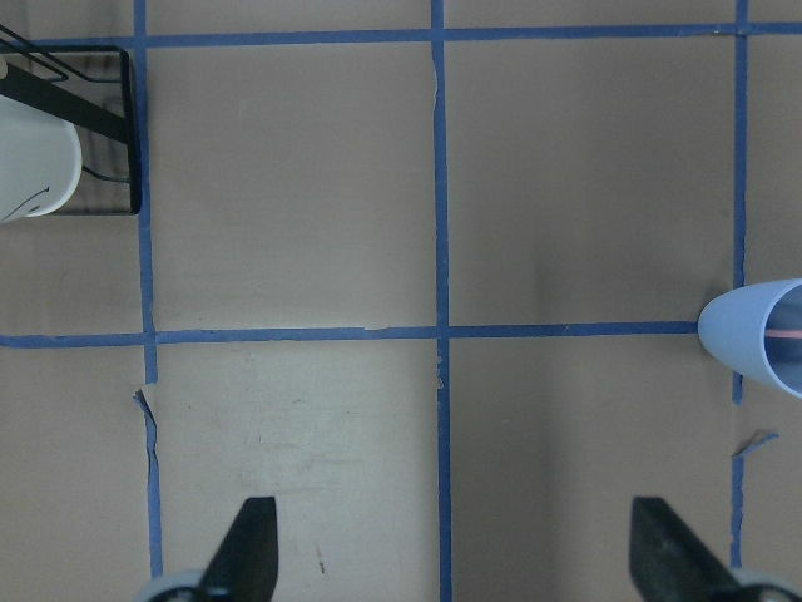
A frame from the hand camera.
Q1. Give me the side offset to the light blue plastic cup, measured from the fingertips.
A1. 8.5 inches to the right

Q2. Along the gripper's axis, how far is the light blue plastic cup ahead of the jaws?
A2. 9.8 inches

Q3. How much higher or lower than the tool line is the light blue plastic cup, as seen by the wrist camera?
A3. 0.7 inches up

